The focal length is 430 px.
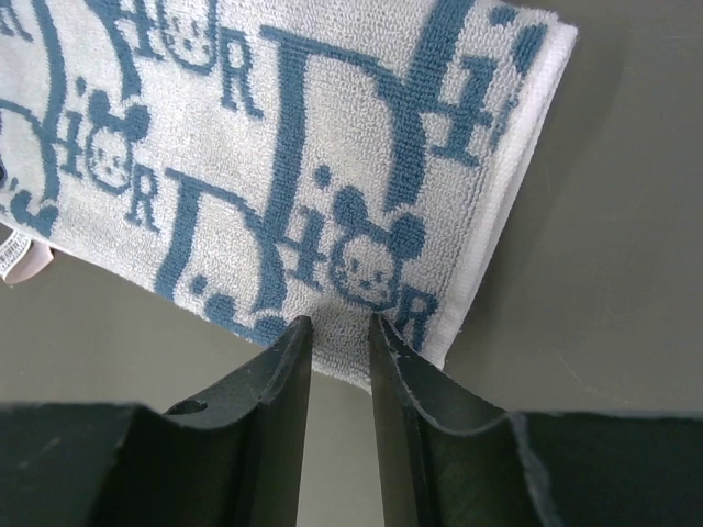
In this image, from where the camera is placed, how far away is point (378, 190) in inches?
5.19

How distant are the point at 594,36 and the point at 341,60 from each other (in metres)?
0.07

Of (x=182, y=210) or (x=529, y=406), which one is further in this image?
(x=182, y=210)

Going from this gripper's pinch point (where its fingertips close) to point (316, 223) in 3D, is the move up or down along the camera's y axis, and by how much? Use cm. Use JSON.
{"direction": "up", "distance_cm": 3.4}

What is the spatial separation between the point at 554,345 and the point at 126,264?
0.16 meters

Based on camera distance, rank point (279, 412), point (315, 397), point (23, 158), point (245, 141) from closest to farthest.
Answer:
1. point (279, 412)
2. point (245, 141)
3. point (315, 397)
4. point (23, 158)

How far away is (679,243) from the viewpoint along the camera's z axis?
0.12 meters

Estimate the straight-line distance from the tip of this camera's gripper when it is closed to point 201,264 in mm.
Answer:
58

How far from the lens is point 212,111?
0.15 meters

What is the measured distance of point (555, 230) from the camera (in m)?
0.13

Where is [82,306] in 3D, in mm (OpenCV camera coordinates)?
(-136, 20, 215)

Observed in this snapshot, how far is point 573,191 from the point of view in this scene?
12.4cm

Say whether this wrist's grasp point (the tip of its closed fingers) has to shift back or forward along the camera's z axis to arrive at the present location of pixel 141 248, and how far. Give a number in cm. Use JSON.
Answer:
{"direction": "forward", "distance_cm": 2.2}

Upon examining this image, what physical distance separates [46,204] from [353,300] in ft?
0.48

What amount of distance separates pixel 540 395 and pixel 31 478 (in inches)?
5.34

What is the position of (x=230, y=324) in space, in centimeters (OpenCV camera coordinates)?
(-4.5, 2.1, 16.0)

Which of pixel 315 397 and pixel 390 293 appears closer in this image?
pixel 390 293

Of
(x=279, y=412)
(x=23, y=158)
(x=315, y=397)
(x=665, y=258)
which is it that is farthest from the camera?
(x=23, y=158)

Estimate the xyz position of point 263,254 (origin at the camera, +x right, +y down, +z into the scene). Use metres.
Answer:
(-0.031, -0.005, 0.151)

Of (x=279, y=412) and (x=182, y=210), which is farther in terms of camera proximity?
(x=182, y=210)

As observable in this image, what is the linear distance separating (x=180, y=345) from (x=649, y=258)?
7.12 inches

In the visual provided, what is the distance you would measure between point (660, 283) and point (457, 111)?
0.07 meters

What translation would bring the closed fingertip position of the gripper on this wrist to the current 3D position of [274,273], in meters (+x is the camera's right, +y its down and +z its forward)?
(-0.023, -0.018, 0.002)

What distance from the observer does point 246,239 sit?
153 millimetres

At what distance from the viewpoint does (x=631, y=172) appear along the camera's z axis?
11.8cm

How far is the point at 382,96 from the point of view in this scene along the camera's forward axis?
12.5 centimetres

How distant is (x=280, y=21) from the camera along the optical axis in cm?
13.1
